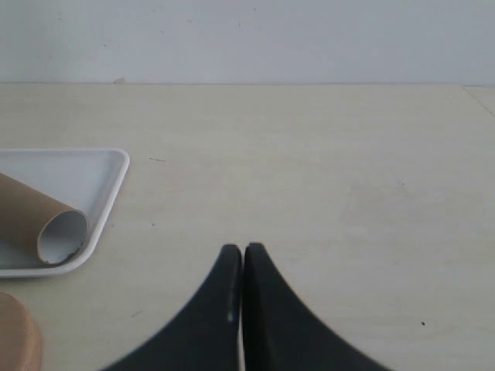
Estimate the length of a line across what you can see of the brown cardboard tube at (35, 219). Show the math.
True size ≈ 4.9 cm
Endpoints: (21, 249), (47, 196)
Size in pixels = √((47 − 21)² + (249 − 196)²) = 59 px
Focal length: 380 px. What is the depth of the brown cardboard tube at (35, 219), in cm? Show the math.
Distance from the camera = focal length × true size ÷ size in pixels = 380 × 4.9 ÷ 59 = 31.6 cm
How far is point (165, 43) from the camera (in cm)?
62.9
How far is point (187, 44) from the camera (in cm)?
62.9
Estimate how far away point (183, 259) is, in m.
0.343
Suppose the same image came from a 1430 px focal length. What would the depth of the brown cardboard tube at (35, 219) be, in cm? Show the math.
Distance from the camera = focal length × true size ÷ size in pixels = 1430 × 4.9 ÷ 59 = 118.8 cm
